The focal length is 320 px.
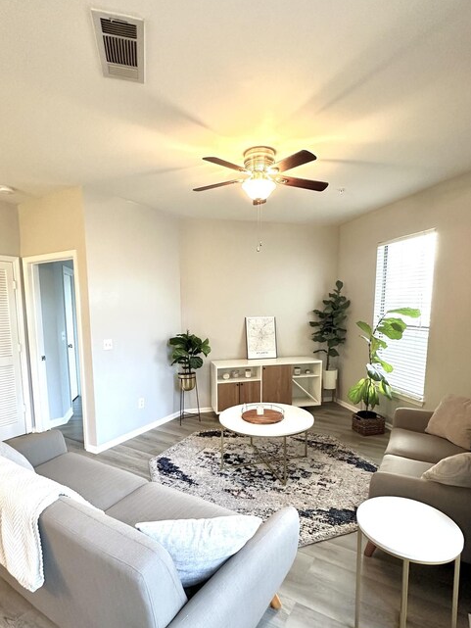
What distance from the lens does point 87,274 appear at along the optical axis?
11.1ft

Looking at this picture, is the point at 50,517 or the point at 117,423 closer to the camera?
the point at 50,517

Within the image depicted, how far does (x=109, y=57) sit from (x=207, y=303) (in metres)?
3.34

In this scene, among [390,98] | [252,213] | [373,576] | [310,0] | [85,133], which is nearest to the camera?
[310,0]

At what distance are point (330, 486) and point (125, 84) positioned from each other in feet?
10.6

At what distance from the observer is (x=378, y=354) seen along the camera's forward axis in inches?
169

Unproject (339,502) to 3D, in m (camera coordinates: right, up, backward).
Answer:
(0.84, -1.55, -2.41)

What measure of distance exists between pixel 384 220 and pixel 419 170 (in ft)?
3.81

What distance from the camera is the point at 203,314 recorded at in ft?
15.9

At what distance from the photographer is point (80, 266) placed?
342 centimetres

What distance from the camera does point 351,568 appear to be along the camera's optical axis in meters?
1.76

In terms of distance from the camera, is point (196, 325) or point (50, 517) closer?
point (50, 517)

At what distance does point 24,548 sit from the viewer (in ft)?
3.63

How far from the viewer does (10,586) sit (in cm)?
162

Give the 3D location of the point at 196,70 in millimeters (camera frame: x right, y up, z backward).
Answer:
(-206, 1257, -1833)

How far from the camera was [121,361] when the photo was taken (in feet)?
12.3

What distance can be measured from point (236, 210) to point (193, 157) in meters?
1.61

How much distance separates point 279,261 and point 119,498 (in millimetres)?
4128

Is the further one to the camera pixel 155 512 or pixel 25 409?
pixel 25 409

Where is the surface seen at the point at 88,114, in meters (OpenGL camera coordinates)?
(-0.94, 1.25, -2.19)

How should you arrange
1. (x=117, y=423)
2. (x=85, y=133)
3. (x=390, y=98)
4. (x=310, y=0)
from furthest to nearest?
(x=117, y=423), (x=85, y=133), (x=390, y=98), (x=310, y=0)

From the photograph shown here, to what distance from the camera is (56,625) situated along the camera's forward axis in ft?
4.51

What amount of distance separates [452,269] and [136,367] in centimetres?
366
